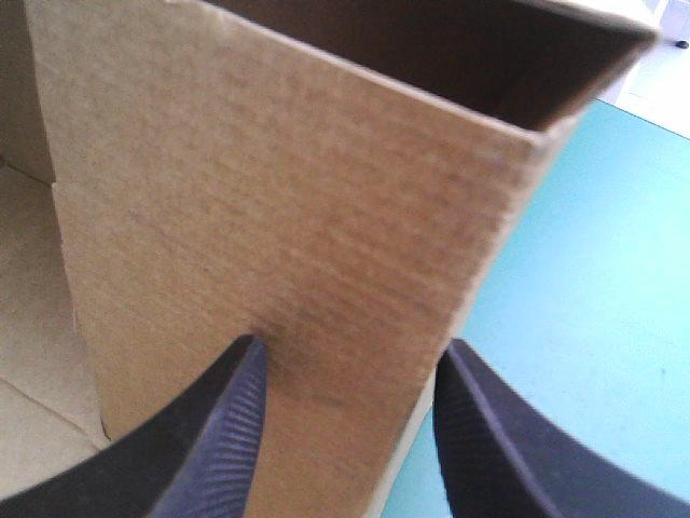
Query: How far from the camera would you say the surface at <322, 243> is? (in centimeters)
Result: 10.1
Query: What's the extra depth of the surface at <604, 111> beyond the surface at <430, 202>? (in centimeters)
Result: 34.1
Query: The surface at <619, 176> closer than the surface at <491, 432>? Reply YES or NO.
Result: NO.
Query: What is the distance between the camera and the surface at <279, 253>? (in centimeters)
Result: 10.7
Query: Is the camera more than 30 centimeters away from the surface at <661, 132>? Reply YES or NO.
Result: YES.
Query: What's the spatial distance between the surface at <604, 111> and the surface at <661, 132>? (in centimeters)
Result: 4.4
